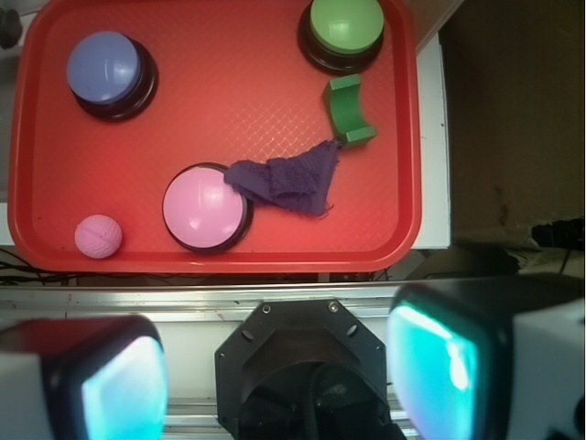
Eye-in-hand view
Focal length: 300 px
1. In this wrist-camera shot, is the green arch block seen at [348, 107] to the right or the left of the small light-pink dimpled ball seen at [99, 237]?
right
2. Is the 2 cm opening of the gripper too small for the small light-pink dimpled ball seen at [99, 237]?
yes
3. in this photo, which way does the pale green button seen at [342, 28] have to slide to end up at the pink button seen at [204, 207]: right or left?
left
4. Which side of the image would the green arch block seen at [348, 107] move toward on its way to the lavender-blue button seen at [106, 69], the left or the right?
left
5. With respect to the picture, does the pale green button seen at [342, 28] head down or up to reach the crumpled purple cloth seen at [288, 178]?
down
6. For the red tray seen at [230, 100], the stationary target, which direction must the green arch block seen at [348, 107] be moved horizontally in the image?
left
